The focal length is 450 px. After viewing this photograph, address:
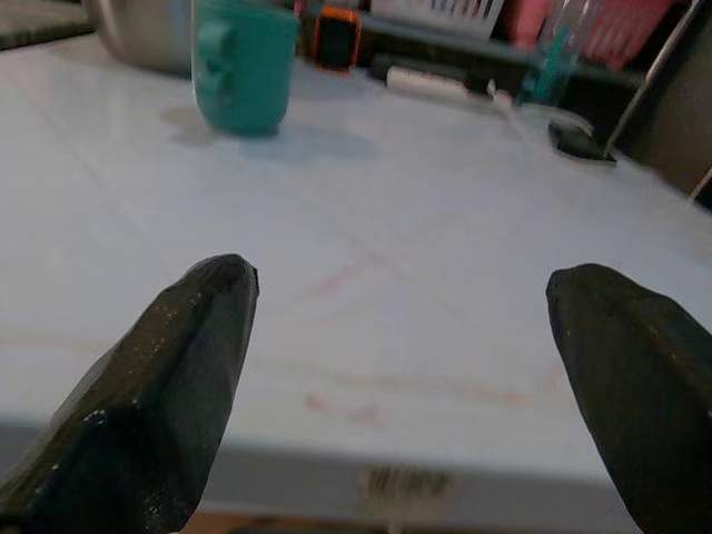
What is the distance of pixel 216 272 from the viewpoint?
0.083m

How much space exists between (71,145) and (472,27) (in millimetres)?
658

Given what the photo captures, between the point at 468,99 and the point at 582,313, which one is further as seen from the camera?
the point at 468,99

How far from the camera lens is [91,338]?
16.9 centimetres

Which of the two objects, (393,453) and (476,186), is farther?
(476,186)

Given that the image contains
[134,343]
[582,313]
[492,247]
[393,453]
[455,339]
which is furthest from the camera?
[492,247]

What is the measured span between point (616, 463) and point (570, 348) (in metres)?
0.023

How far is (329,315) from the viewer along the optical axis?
0.205m

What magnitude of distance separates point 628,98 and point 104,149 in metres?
0.861

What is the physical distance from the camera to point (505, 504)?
0.167m

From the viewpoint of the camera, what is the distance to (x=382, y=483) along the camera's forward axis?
0.158 metres

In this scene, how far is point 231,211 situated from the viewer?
0.266 meters

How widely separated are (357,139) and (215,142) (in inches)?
5.36

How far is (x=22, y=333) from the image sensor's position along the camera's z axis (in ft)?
0.544

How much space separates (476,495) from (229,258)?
0.132 meters

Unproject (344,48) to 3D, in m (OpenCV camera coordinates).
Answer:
(-0.016, -0.317, 0.674)

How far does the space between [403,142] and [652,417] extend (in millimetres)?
403

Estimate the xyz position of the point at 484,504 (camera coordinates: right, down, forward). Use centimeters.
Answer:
(4.8, 9.1, 16.6)

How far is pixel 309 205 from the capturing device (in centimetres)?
29.2

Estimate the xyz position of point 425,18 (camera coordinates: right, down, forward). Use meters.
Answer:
(0.115, -0.393, 0.732)

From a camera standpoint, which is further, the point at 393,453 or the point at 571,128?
the point at 571,128

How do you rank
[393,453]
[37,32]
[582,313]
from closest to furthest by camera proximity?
[582,313], [393,453], [37,32]

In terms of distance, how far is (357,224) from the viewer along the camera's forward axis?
0.932ft
